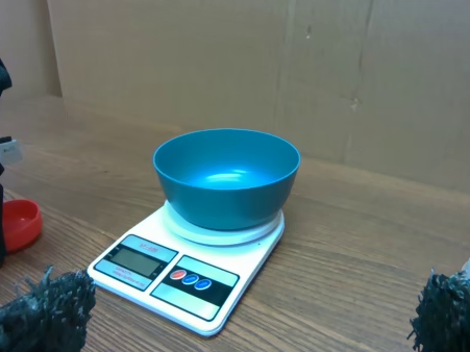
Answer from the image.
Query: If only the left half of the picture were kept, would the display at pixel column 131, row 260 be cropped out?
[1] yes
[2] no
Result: 2
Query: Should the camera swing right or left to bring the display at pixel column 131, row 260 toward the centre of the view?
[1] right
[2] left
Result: 2
